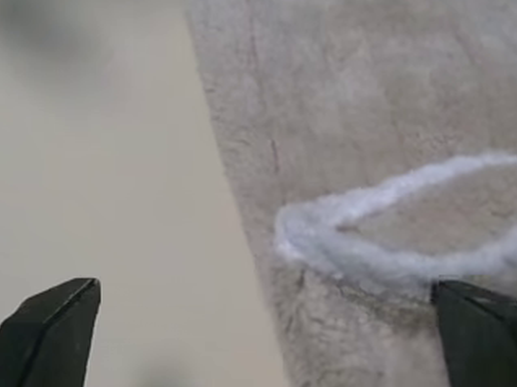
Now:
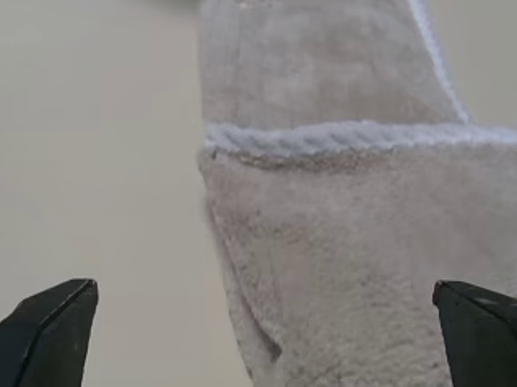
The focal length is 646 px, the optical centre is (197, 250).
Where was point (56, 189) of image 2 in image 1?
hidden
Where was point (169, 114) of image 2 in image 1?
[177, 191]
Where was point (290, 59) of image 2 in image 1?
[333, 45]
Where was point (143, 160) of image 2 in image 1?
[156, 294]
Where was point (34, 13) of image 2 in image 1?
out of view
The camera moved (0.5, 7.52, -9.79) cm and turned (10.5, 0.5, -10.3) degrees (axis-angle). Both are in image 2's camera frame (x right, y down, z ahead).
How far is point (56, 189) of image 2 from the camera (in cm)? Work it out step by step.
Match in image 1: hidden, so can't triangulate
Depth ≈ 24.2 cm
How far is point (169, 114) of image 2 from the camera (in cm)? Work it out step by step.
Match in image 1: (177, 191)
Lens distortion: small
Without the rotation = (177, 191) rotated by (-10.5, -0.5, 10.3) degrees = (172, 306)
Shift in y = 306 − 114 = 192 px
Pixels from centre = 306 − 250 = 56 px
Depth = (focal length × move down − pixels from centre × move ahead) ÷ shift = (646 × 7.52 − 56 × (-9.79)) ÷ 192 = (4857.92 − (-548.24)) ÷ 192 = 5406.16 ÷ 192 = 28.2 cm
